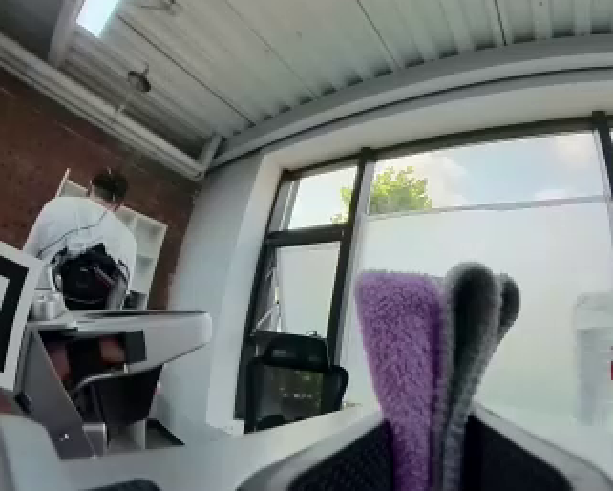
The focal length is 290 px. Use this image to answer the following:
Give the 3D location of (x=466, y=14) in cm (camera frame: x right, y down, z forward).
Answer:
(75.3, -134.2, 121.6)

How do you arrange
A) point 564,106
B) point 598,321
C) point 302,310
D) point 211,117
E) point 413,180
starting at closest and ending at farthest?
point 598,321
point 564,106
point 413,180
point 302,310
point 211,117

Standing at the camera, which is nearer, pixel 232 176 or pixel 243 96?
pixel 243 96

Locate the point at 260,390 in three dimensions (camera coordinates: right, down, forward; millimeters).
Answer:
(-266, 711, 1427)

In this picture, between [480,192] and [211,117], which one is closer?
[480,192]

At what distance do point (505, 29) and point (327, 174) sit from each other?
1.79 m

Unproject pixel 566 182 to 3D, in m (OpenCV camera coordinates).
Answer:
(1.392, -0.400, 1.143)

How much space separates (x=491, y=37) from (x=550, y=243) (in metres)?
1.30

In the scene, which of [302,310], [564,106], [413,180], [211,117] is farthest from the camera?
[211,117]

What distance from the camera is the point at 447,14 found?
4.173 feet

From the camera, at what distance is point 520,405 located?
99.1 centimetres

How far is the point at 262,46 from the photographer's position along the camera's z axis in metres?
1.96

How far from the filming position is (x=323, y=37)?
1.75 m

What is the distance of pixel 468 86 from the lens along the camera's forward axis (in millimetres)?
1456

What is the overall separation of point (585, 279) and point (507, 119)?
1.13 meters

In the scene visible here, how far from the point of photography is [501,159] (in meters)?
1.48

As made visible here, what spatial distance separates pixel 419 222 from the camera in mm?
1763

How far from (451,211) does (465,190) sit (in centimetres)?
16.7

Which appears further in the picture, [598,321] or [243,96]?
[243,96]

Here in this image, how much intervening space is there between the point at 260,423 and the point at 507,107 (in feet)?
7.33

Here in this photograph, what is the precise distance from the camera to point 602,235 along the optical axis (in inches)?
36.29

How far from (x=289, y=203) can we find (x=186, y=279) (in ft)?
4.24

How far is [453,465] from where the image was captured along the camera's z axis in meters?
0.07
